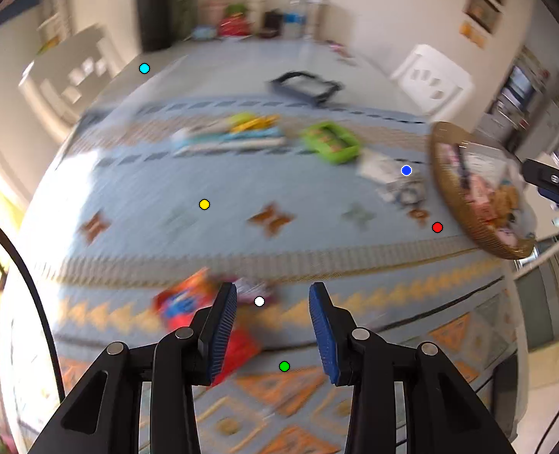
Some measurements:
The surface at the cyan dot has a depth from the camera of 0.431 metres.
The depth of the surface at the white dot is 0.195 metres.
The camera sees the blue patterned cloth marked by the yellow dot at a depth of 0.238 metres.
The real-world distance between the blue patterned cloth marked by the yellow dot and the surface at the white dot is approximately 0.115 metres.
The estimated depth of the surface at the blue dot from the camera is 0.315 metres.
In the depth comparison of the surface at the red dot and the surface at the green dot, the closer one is the surface at the green dot.
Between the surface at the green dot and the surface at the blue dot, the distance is 0.312 metres.
